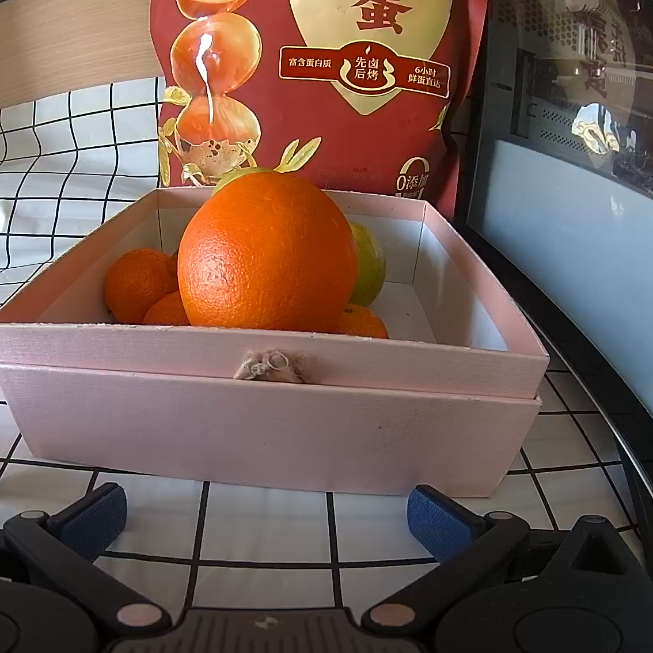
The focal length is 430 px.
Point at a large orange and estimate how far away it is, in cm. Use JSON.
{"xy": [266, 253], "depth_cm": 13.5}
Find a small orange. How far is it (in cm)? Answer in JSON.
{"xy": [138, 278], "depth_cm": 20.9}
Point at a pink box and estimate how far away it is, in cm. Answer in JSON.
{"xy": [439, 403], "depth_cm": 12.6}
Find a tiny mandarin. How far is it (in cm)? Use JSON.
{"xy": [355, 320], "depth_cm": 18.9}
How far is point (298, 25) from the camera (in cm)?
21.3
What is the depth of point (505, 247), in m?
0.268
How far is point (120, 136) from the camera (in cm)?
35.7
